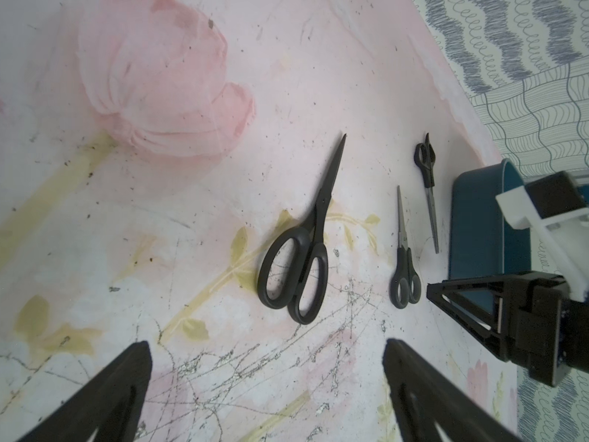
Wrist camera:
How far are the pincers' tips from the black scissors @ x=307, y=234 (inches)? Just the number.
4.8
Left or right of the gripper: the small scissors @ x=405, y=284?
right
Ignoring left-right and up-down, how far ahead of the fingers along the gripper's pointing direction is the small scissors @ x=405, y=284 (inches)? Just the number.
6.8
